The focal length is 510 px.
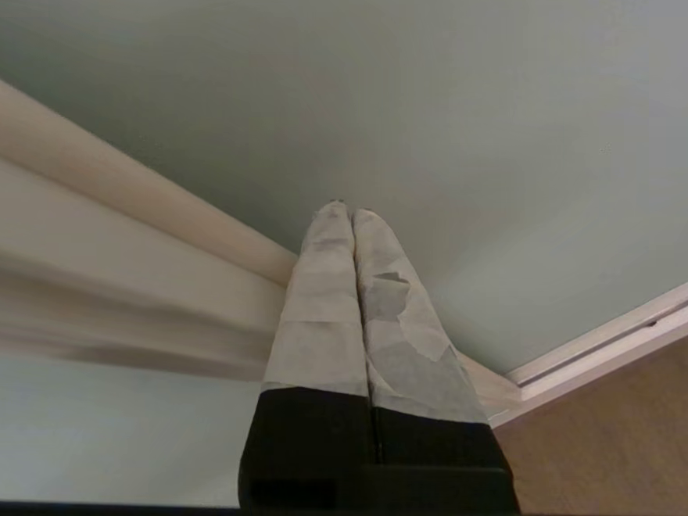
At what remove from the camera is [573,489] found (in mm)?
758

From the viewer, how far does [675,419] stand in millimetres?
748

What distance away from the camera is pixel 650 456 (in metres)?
0.743

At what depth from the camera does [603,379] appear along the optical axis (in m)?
0.788

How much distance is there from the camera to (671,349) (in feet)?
2.538

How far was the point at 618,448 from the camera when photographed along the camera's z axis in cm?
75.7
